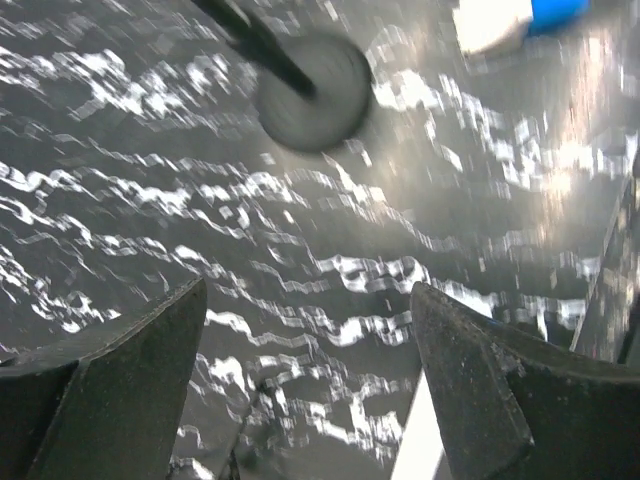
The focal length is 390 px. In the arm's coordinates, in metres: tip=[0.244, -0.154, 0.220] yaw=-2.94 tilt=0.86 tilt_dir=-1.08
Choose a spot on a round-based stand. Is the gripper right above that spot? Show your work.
Round-based stand: pixel (314, 124)
Where the gripper would land: (383, 249)
Offset right in the picture ≈ -0.066 m
Offset up in the picture ≈ 0.113 m
Picture right, in the arm's axes = (cos(yaw), sin(yaw)) = (cos(-2.94), sin(-2.94)) = (-0.980, -0.200)
Picture up, in the arm's axes = (-sin(yaw), cos(yaw)) = (0.200, -0.980)
Move = offset right · picture right + offset up · picture up = -0.066 · (-0.980, -0.200) + 0.113 · (0.200, -0.980) = (0.087, -0.098) m
Goal = tip + move = (0.244, -0.154) + (0.087, -0.098) = (0.331, -0.252) m
Distance to move = √(0.087² + (-0.098)²) = 0.131 m
Lined up (within 0.02 m)? 0.131 ≥ 0.02, so no
